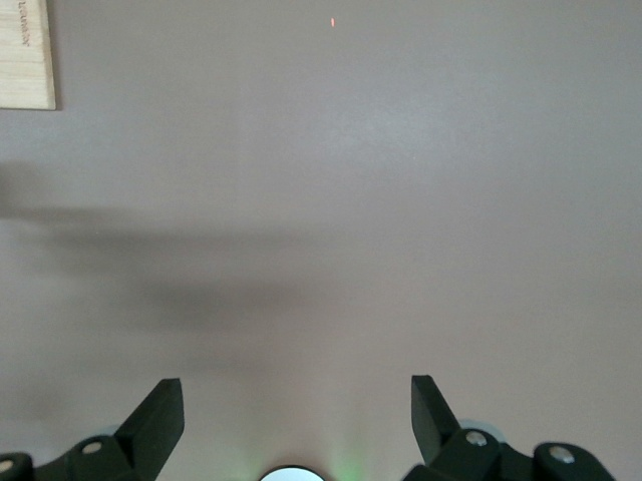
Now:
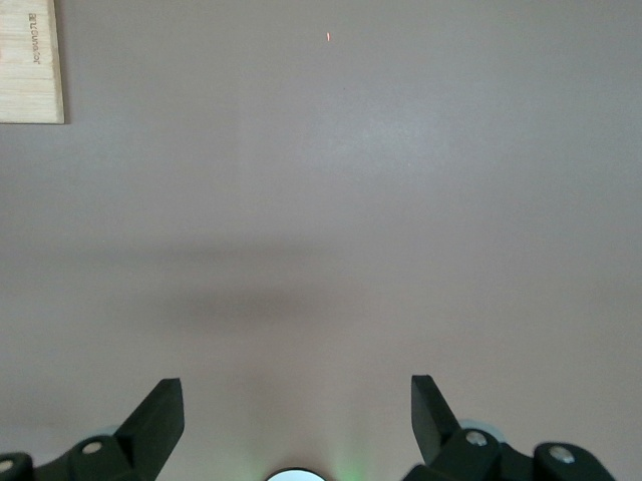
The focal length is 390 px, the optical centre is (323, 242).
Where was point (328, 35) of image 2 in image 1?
[332, 21]
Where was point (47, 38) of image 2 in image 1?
[37, 19]
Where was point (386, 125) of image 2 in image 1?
[391, 117]
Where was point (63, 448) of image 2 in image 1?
[56, 443]
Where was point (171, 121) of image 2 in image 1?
[167, 109]
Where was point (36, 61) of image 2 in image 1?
[25, 43]
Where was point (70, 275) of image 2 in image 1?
[63, 267]
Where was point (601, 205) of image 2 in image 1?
[611, 204]
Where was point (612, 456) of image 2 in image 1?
[613, 458]
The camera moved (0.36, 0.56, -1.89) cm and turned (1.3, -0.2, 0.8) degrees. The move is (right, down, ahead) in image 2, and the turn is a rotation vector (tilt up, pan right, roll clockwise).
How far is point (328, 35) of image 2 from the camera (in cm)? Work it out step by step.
In image 1: (332, 21)
Lens distortion: small
Corrected for the turn = (332, 21) rotated by (-1.3, 0.2, -0.8) degrees = (330, 32)
Shift in y = 32 - 35 = -3 px, too small to triangulate
Estimated depth: about 58.4 cm
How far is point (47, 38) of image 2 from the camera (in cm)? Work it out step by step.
In image 1: (37, 19)
Lens distortion: small
Corrected for the turn = (37, 19) rotated by (-1.3, 0.2, -0.8) degrees = (40, 35)
Shift in x = 40 - 47 = -7 px, too small to triangulate
Estimated depth: about 57.9 cm
